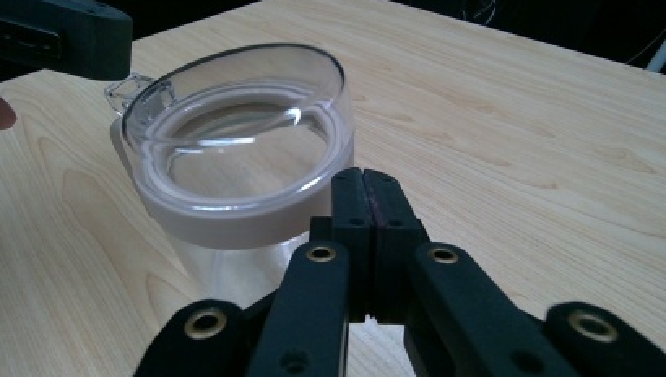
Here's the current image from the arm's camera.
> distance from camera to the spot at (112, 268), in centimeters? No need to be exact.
Around 20 centimeters
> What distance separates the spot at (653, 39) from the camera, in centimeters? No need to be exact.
Around 132 centimeters
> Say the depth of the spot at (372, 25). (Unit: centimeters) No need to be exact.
Around 45 centimeters
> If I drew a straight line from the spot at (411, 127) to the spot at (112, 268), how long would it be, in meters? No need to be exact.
Around 0.23 meters
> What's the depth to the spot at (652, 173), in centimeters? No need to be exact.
Around 25 centimeters
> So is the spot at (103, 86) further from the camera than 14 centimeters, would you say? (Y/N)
Y
